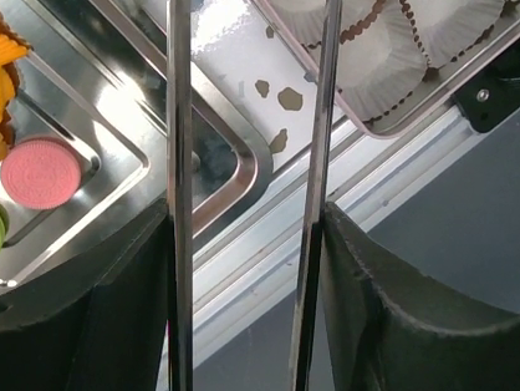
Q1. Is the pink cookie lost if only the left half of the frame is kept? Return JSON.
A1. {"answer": "no"}

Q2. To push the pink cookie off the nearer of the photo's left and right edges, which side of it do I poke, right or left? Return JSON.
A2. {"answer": "right"}

